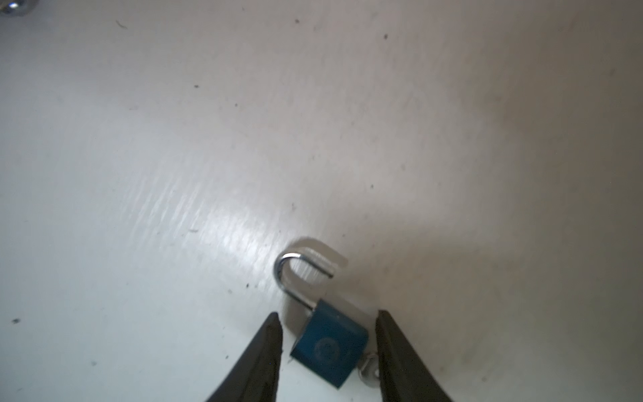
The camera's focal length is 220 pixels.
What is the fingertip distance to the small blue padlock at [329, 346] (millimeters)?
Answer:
10 millimeters.
